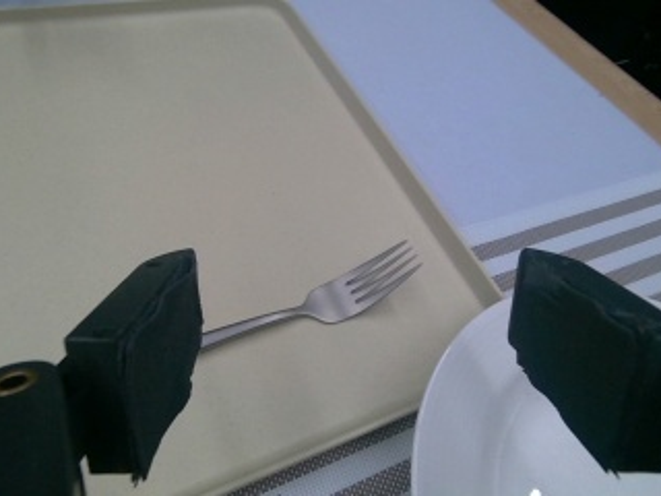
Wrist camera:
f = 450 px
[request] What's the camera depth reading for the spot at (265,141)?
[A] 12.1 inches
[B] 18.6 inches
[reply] A
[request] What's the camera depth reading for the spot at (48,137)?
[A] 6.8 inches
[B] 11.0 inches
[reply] B
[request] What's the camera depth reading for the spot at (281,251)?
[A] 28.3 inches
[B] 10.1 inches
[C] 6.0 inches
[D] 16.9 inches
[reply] B
